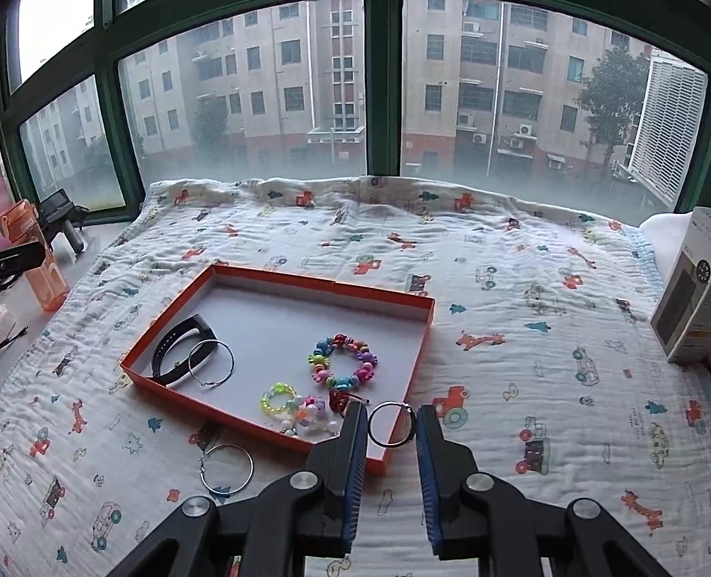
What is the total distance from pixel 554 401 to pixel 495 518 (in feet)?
0.92

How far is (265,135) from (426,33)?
0.34 m

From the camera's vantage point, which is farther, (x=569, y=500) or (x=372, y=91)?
(x=372, y=91)

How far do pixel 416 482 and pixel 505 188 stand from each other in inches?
20.46

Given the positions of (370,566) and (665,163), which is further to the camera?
(665,163)

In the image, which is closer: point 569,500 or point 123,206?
point 569,500

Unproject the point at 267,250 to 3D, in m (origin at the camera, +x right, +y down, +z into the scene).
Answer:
(-0.132, -0.058, 0.517)

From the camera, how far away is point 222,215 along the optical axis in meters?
0.61

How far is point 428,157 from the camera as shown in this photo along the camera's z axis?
22.69 inches

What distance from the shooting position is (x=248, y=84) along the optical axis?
1.830ft

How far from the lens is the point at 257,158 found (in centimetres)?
64.8

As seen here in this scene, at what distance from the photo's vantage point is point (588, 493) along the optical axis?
20.3 cm

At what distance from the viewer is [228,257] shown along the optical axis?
51.0 cm

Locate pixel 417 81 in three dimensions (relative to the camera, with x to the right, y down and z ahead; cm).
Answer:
(9.2, -33.9, 49.8)

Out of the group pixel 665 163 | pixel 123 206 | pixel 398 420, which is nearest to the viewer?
pixel 398 420

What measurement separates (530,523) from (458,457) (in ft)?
0.10

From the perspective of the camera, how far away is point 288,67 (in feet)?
1.73

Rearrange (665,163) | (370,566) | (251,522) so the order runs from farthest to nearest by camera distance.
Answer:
(665,163), (370,566), (251,522)

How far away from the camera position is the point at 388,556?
19.4cm

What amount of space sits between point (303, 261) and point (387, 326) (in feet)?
0.56

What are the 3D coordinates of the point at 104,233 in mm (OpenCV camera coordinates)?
(-645, -156, 732)

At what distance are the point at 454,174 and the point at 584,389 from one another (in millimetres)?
427

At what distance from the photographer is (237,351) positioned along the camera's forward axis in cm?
36.3
